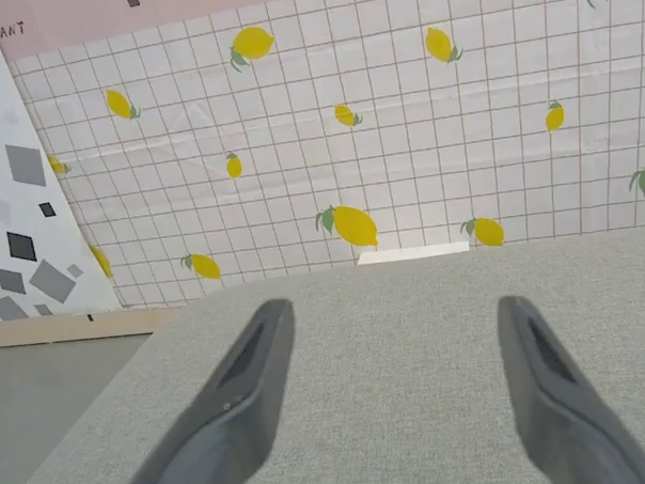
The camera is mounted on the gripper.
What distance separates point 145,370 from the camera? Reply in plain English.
Measured from the camera, point 145,370 is 43.4 cm away.

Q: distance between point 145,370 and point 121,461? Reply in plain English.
Taking depth into account, point 145,370 and point 121,461 are 10.7 cm apart.

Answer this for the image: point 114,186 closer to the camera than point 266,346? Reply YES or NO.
NO

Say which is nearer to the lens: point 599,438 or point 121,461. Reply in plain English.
Of point 599,438 and point 121,461, the shallower in depth is point 599,438.

